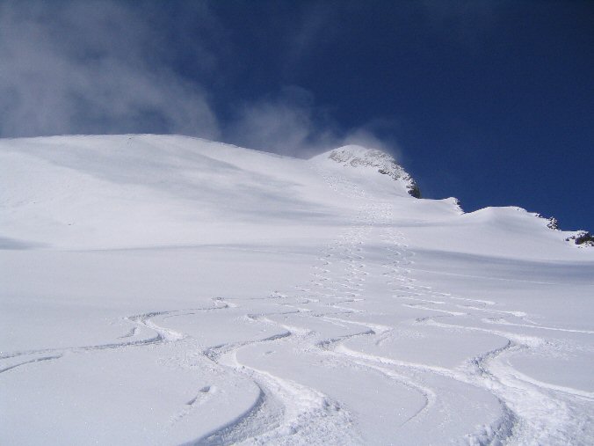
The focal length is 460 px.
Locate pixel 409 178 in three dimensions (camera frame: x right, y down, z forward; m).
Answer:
(17.26, -6.85, 71.00)

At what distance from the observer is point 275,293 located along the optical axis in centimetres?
875

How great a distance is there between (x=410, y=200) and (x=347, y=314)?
4107cm

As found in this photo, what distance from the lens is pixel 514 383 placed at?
11.6 ft

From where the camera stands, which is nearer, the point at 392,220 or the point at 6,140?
the point at 392,220

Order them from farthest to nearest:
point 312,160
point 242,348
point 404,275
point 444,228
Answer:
point 312,160, point 444,228, point 404,275, point 242,348

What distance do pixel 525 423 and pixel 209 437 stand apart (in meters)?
1.84

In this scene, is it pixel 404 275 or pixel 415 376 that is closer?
pixel 415 376

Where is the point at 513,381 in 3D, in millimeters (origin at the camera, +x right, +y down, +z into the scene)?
(1679, 1226, 3602)

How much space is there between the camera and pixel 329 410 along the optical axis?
111 inches

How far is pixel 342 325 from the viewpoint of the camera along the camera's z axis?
582 cm

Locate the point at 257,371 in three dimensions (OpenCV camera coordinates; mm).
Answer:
(-305, 1132, 3543)

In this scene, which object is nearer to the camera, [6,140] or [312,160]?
[6,140]

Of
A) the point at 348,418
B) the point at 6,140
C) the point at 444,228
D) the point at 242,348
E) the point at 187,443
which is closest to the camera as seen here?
the point at 187,443

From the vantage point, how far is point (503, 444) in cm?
250

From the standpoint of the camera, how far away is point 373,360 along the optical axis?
4.09 metres

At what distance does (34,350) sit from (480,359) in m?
3.85

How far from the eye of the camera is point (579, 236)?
2784cm

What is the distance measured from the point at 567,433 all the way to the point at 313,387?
60.7 inches

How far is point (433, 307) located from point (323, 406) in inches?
223

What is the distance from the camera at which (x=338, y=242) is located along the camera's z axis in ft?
64.8

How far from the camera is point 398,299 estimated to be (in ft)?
29.3

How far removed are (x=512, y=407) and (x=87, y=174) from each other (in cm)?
3986
